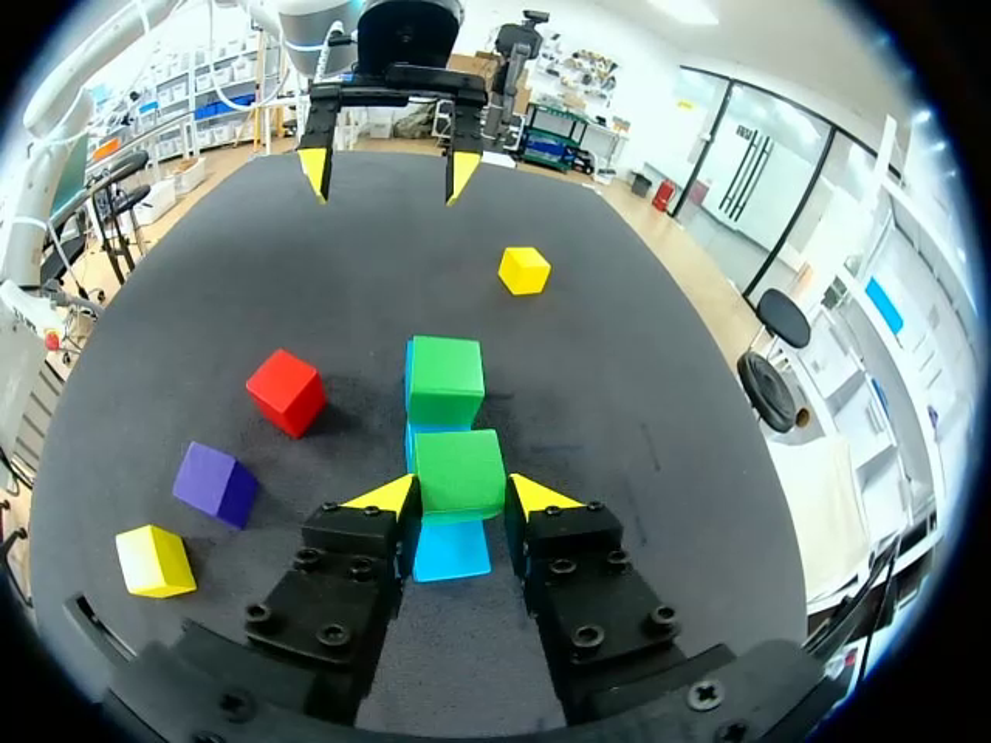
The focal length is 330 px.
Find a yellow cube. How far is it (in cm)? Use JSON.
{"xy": [524, 270], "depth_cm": 25.7}
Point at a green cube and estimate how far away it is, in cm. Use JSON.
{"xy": [459, 465], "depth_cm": 10.2}
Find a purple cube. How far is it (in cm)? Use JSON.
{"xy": [214, 483], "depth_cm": 10.2}
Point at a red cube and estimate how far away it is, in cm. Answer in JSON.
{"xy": [287, 387], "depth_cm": 14.4}
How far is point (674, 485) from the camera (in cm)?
18.5
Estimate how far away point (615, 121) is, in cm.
339.6
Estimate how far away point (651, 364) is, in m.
0.259
